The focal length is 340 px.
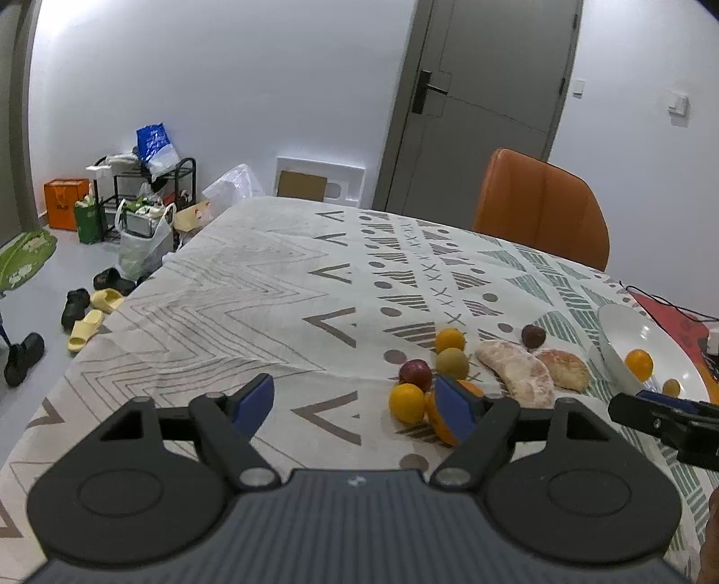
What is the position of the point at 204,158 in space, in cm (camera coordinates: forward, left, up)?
(157.8, 83.0, 77.4)

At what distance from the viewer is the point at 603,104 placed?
1.02 m

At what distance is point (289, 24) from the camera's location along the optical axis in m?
1.20

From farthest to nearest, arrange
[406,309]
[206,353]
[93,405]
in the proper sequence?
[406,309] > [206,353] > [93,405]

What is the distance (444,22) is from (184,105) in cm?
141.5

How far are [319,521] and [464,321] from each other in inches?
11.09

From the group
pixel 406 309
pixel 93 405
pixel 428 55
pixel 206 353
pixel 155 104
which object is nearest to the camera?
pixel 93 405

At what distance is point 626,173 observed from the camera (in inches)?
37.14

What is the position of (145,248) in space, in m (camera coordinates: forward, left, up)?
(1.357, 1.003, 0.246)

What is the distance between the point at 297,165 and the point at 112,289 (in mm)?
1112

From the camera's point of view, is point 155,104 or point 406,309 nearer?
point 406,309

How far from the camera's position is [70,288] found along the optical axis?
4.050 ft

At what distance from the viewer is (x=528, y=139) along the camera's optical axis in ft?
4.85

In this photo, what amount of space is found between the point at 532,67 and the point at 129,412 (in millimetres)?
1980

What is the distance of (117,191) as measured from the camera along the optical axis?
1.58m

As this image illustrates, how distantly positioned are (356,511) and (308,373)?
0.18 metres

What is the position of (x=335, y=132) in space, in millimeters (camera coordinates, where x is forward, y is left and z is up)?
(1527, 101, 839)

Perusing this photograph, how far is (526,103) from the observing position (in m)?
1.37

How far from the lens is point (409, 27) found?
47.34 inches

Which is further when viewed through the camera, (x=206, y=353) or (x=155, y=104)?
(x=155, y=104)

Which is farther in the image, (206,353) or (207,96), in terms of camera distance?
(207,96)

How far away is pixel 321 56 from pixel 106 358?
165.9 cm

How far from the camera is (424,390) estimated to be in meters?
0.22
